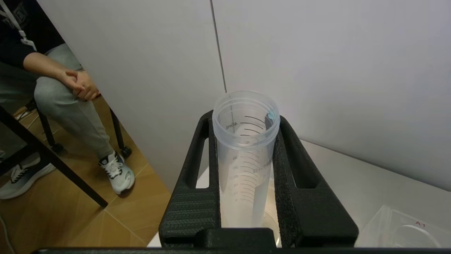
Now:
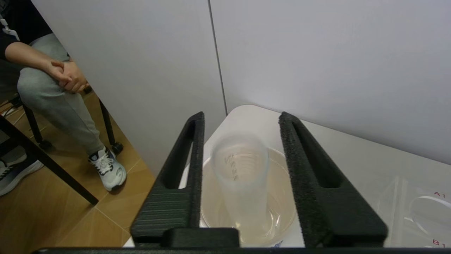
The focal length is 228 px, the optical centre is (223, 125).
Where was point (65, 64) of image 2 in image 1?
[78, 73]
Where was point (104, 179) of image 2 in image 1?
[113, 182]
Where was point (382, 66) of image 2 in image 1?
[375, 100]
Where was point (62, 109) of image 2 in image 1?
[75, 116]
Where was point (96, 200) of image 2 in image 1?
[106, 203]
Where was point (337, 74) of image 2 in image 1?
[335, 104]
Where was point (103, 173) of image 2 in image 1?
[112, 176]
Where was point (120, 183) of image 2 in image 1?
[129, 187]
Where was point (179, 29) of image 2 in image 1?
[189, 54]
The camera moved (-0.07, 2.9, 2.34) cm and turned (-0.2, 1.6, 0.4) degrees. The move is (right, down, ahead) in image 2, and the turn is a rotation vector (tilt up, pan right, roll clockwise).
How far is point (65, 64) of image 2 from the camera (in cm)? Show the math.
Match in image 1: (78, 73)
Lens distortion: small
Without the rotation = (78, 73) rotated by (0.2, -1.6, -0.4) degrees = (68, 72)
Disparity in y = 72 - 64 = 8 px, too small to triangulate
Depth by eye ≈ 93.2 cm
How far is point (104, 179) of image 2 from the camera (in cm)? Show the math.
Match in image 1: (113, 182)
Lens distortion: small
Without the rotation = (113, 182) rotated by (0.2, -1.6, -0.4) degrees = (106, 183)
Disparity in y = 183 - 179 = 4 px, too small to triangulate
Depth by eye ≈ 121.9 cm
